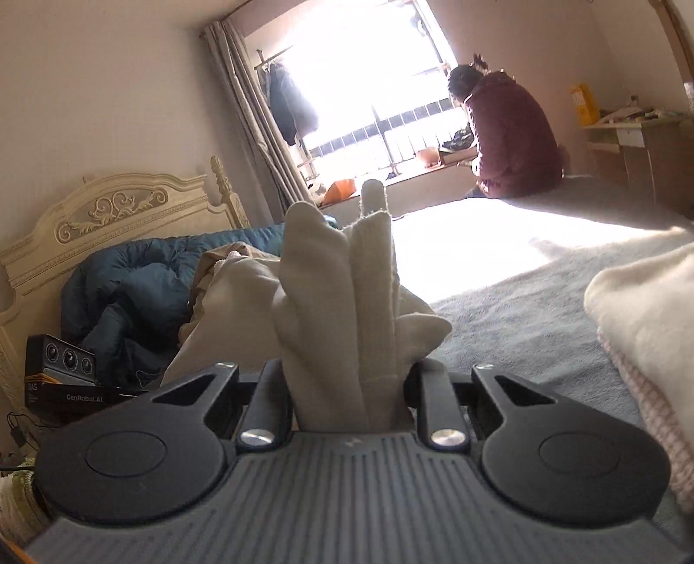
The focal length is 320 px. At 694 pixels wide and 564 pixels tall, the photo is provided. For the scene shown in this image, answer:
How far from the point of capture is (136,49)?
155.4 centimetres

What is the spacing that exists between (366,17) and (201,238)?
2433 mm

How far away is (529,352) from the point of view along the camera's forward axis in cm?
40.3

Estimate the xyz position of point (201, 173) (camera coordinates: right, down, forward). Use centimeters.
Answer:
(-107.2, -67.3, 205.4)

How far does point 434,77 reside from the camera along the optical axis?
262.9 cm

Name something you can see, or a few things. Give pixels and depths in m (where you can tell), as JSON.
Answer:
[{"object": "bright window", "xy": [369, 65]}, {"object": "maroon hooded jacket", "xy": [512, 139], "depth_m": 1.159}]

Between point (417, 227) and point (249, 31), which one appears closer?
point (417, 227)

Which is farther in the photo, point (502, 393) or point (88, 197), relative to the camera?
point (88, 197)

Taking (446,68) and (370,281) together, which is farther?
(446,68)

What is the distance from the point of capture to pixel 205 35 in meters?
2.146

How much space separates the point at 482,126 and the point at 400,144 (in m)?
1.905

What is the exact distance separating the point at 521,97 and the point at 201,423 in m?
1.543

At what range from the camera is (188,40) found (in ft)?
6.734

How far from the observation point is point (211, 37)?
2140 millimetres

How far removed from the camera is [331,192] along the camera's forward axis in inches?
104.04

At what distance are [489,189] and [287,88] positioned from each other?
2166mm

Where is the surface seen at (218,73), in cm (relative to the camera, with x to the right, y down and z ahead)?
(-115.3, -167.6, 224.3)

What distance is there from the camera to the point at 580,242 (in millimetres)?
612
